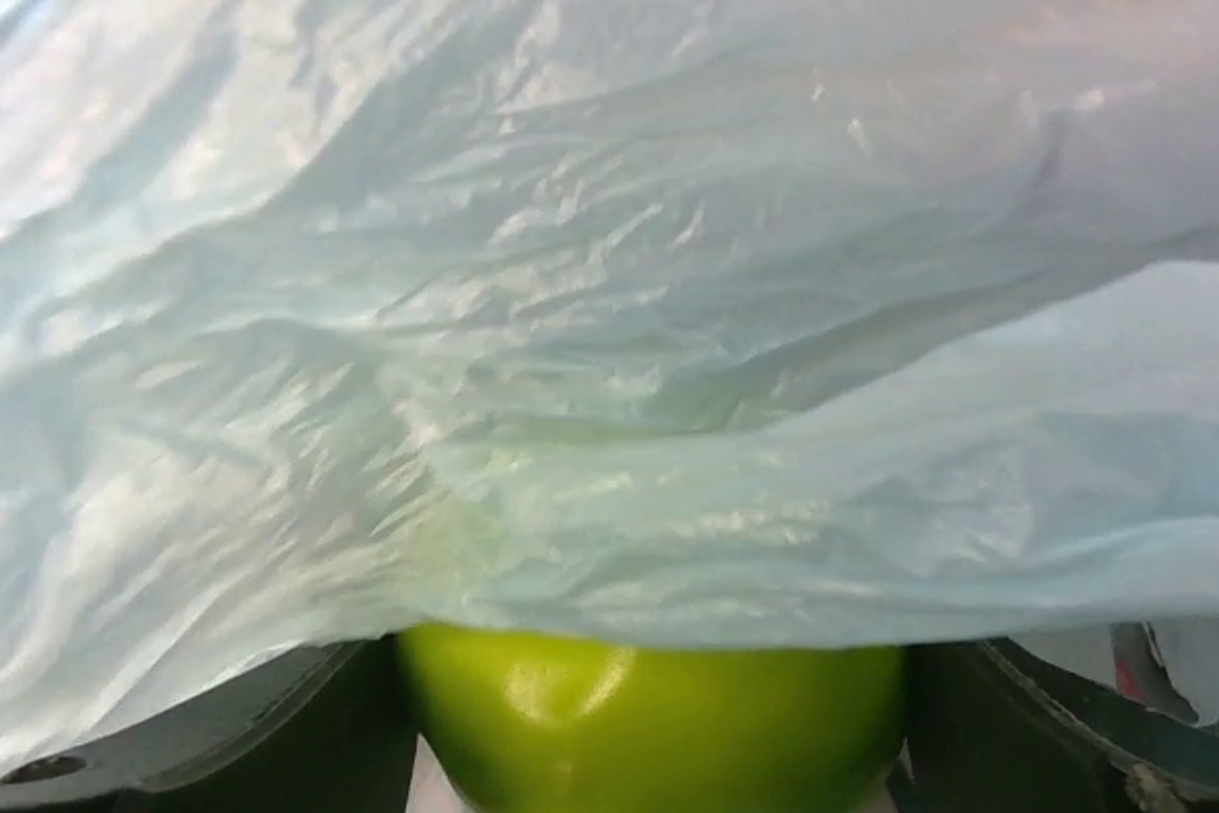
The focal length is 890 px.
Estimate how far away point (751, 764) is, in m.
0.110
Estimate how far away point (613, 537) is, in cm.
10.3
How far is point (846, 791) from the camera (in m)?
0.118
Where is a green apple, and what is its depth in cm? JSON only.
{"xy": [669, 768], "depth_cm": 10.8}
